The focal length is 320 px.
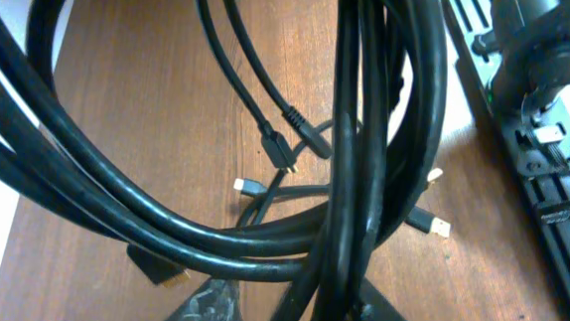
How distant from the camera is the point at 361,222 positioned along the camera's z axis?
8.2cm

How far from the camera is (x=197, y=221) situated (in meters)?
0.446

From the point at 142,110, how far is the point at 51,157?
1.726 feet

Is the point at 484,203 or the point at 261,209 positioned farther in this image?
the point at 261,209

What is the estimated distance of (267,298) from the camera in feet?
1.243

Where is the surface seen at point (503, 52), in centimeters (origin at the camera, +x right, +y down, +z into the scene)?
(19.3, -9.5, 27.6)

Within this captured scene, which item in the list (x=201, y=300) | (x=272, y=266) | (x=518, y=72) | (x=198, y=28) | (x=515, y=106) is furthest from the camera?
(x=198, y=28)

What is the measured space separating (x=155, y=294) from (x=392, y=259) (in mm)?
305

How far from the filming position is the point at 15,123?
7.5 cm

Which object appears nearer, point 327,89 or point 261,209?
point 261,209

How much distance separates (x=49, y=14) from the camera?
8.9 centimetres

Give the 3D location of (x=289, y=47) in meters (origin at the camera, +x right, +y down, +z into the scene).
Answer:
(0.008, -0.183, 0.524)

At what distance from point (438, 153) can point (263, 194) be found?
0.742ft

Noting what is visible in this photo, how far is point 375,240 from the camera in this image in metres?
0.086

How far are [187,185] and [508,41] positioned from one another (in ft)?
1.364

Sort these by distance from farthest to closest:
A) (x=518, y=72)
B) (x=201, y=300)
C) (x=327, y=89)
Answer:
(x=327, y=89) > (x=518, y=72) > (x=201, y=300)

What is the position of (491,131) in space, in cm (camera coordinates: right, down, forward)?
(24.9, -3.5, 38.0)

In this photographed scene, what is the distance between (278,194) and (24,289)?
414mm

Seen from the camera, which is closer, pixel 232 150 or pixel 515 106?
pixel 515 106

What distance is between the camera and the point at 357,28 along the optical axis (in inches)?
3.33

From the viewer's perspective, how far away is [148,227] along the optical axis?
0.088m

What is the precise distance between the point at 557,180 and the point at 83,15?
0.911 m

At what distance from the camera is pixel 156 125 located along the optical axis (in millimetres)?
539
